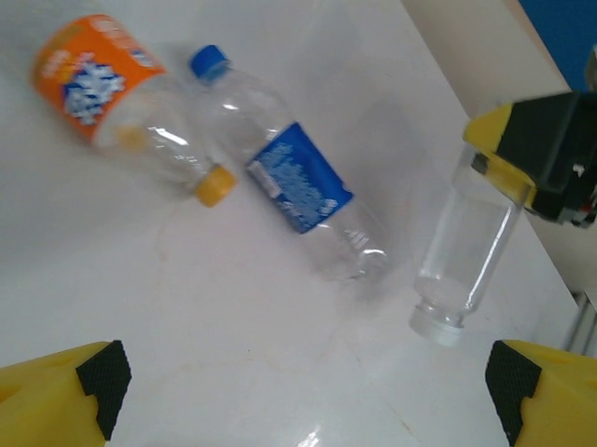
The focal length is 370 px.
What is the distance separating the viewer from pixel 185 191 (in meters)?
0.289

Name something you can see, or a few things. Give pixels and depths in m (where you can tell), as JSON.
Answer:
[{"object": "white table", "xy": [234, 327], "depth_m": 0.274}, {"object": "blue-labelled bottle", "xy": [301, 176], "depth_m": 0.289}, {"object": "orange-labelled bottle", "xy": [103, 83], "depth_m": 0.214}, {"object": "clear white-capped bottle", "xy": [472, 247]}]

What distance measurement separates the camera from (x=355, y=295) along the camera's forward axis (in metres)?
0.346

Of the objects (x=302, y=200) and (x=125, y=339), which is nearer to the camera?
(x=125, y=339)

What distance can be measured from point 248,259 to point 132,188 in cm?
10.3

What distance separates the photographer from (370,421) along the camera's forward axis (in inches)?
12.18

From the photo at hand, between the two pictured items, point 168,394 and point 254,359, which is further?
point 254,359

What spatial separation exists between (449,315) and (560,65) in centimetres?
47.8

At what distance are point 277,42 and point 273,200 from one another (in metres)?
0.205

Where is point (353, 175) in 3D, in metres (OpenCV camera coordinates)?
(0.059, -0.052, 0.402)

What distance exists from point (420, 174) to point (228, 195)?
274mm

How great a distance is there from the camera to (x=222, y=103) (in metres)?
0.287

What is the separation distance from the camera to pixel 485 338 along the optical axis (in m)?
0.430

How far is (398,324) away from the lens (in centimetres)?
36.3

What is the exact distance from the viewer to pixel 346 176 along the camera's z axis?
39.5 centimetres

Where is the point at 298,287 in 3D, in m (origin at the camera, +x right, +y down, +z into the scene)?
(0.000, 0.055, 0.316)

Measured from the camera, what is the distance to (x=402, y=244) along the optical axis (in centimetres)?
40.8

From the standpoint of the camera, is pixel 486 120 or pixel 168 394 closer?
pixel 168 394
